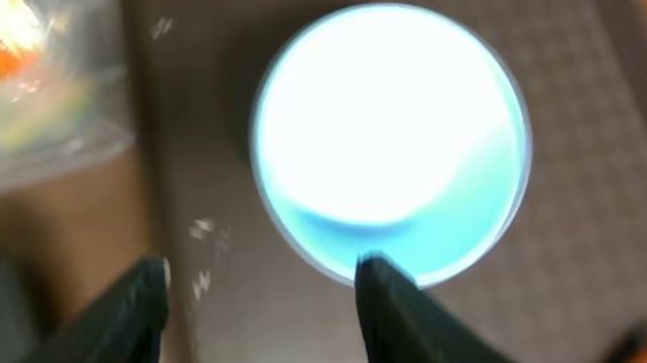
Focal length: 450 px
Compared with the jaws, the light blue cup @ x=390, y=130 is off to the right.
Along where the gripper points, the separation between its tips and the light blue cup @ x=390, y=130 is 14.7 cm.
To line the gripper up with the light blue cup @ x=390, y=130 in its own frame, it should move 7.3 cm to the right and 4.0 cm down.
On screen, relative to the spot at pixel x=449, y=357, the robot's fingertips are higher.
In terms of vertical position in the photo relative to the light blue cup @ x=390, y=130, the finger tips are further down.
